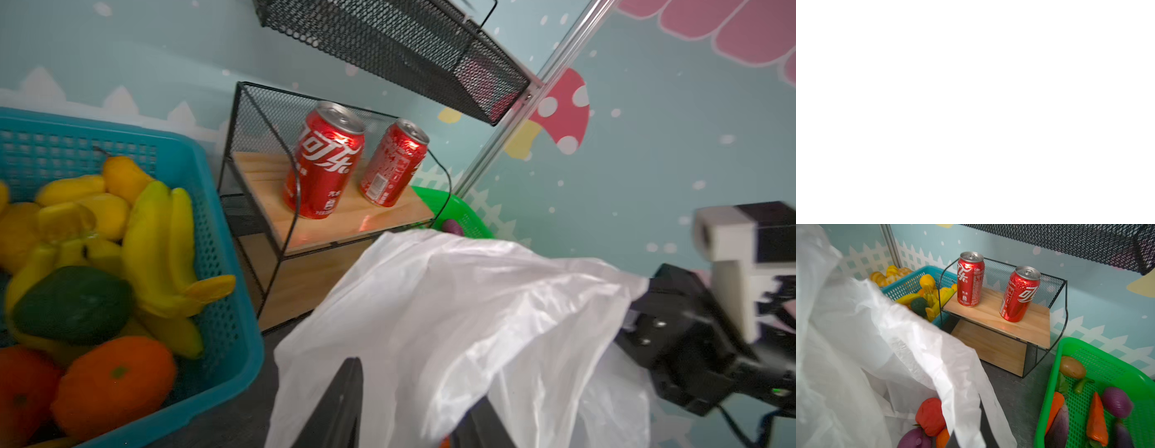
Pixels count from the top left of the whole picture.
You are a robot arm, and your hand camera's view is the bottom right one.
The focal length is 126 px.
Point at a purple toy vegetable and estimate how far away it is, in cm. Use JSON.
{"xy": [914, 439], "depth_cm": 23.6}
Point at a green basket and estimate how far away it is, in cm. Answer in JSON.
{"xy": [1048, 389], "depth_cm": 31.2}
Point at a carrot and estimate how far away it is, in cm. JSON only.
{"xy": [1096, 419], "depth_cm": 33.0}
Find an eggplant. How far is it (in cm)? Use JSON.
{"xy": [1057, 425], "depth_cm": 31.1}
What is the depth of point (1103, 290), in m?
0.342
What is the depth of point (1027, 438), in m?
0.320
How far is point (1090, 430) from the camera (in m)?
0.318
